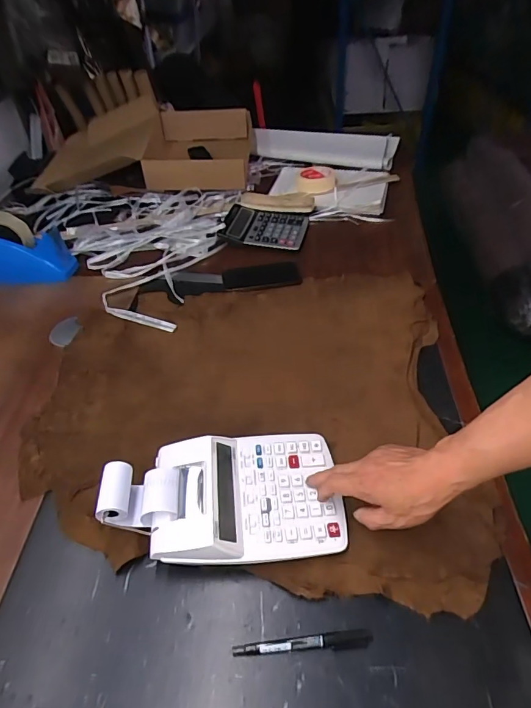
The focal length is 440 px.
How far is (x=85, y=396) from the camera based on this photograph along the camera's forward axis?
711mm

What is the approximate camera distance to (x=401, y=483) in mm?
446

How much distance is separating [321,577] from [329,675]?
88mm

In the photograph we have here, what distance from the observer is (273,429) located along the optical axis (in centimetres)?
64.7

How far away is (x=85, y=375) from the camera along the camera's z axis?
750mm

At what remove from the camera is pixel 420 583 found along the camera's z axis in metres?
0.482

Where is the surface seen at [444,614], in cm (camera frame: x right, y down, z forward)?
(18.8, 27.3, 46.5)

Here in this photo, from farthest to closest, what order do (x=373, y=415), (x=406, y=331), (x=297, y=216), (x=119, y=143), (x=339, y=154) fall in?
1. (x=119, y=143)
2. (x=339, y=154)
3. (x=297, y=216)
4. (x=406, y=331)
5. (x=373, y=415)

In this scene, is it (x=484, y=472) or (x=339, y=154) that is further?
(x=339, y=154)

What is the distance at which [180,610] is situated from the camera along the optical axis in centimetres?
48.2

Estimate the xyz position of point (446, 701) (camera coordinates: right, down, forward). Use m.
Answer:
(0.170, 0.327, 0.418)

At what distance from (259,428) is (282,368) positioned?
0.414ft

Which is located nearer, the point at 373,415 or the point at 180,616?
the point at 180,616

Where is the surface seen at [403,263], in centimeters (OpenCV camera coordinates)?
(29.9, -19.5, 96.1)

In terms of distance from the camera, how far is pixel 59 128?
168.2 centimetres

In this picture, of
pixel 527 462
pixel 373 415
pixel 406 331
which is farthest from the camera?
pixel 406 331

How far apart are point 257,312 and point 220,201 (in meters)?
0.501

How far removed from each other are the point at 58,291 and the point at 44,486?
0.488 m

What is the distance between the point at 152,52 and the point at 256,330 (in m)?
1.829

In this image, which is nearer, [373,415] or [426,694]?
[426,694]

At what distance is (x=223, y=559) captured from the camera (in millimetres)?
488

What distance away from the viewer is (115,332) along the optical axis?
2.699 feet

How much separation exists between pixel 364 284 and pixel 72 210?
32.85 inches
